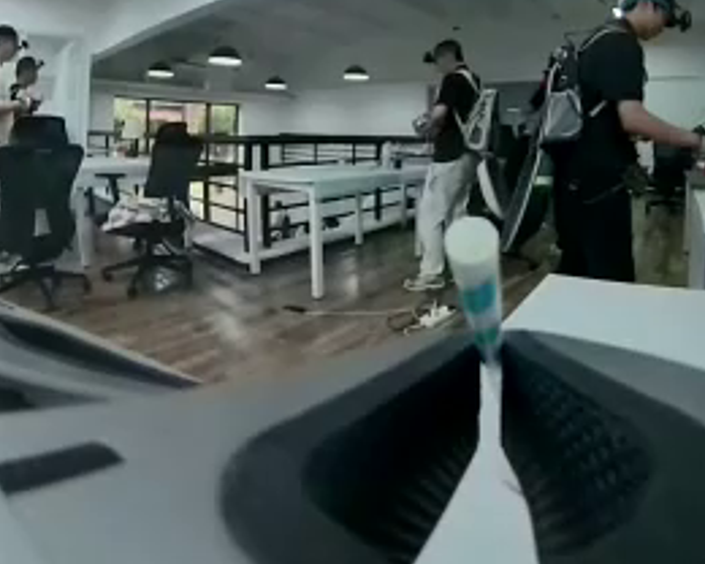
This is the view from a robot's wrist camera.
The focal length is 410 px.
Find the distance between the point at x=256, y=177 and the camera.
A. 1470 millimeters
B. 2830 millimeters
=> B.
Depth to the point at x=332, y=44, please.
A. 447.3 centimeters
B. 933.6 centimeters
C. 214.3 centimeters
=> A.
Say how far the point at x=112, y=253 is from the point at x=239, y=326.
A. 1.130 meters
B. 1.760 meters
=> B.
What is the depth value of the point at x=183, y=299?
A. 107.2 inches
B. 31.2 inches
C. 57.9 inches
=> A.
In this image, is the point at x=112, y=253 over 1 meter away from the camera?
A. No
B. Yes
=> B.
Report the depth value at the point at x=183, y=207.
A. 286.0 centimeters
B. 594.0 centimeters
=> A.
